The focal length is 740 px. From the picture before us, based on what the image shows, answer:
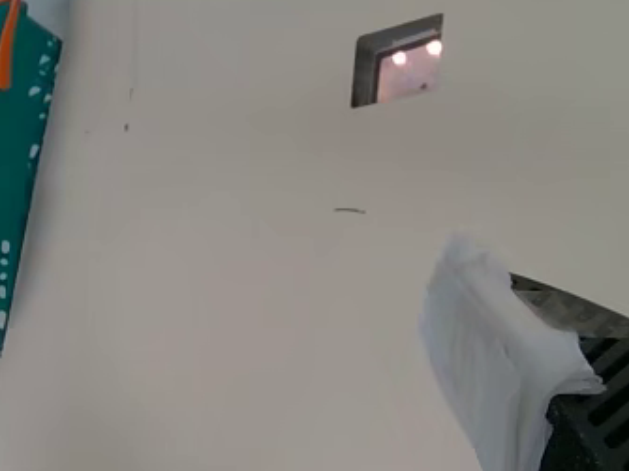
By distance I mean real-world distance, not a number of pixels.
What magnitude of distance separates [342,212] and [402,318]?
84mm

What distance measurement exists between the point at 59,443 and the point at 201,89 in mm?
311

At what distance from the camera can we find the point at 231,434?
47.9 cm

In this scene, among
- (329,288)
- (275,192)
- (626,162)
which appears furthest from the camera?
(275,192)

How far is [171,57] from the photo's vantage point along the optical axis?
0.624 m

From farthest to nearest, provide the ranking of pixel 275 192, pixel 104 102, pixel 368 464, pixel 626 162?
pixel 104 102 → pixel 275 192 → pixel 368 464 → pixel 626 162

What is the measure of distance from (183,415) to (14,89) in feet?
1.277

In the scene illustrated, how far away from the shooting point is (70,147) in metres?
0.686

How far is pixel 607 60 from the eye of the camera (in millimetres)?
400

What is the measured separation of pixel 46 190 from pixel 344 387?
39.8 centimetres

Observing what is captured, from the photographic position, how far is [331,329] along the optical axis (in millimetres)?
455

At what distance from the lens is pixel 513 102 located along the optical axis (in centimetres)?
42.6

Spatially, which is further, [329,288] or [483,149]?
[329,288]

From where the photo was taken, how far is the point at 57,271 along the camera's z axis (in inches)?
25.50

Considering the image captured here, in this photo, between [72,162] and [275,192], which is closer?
[275,192]

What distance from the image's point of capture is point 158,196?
1.930 ft

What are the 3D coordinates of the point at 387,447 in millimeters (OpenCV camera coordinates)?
(41, 119, 410)

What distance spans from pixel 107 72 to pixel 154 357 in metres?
0.287

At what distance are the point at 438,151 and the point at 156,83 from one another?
286 millimetres

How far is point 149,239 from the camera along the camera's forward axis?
1.905 ft

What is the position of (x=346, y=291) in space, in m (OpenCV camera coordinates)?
(0.019, 0.035, 0.456)

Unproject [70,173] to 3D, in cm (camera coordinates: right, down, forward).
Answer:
(-22.6, -5.7, 67.4)
